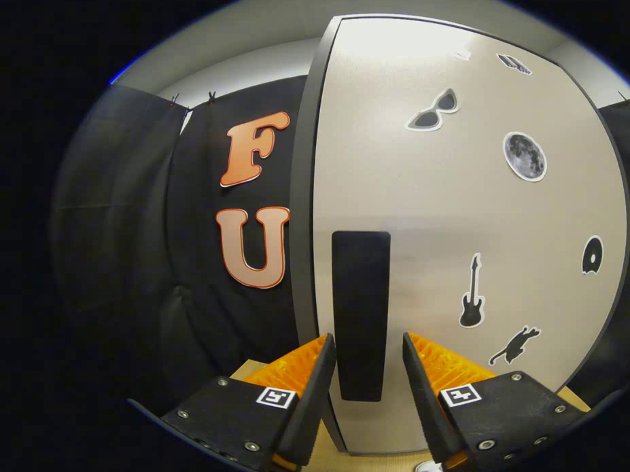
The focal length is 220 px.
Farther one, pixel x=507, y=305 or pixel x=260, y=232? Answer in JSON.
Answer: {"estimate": "pixel x=260, y=232"}
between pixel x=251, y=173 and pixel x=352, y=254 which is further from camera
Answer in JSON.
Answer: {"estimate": "pixel x=251, y=173"}
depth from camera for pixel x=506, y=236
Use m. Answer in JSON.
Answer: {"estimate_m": 0.111}
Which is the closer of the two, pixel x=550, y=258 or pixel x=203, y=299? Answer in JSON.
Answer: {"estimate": "pixel x=550, y=258"}
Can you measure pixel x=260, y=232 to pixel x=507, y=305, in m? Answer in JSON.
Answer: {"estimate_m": 0.706}
